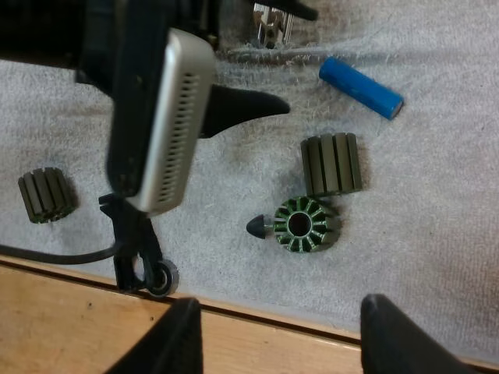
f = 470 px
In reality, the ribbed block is 0.04 meters wide.
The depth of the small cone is 0.37 meters.
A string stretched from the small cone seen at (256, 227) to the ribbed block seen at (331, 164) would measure 0.08 meters.
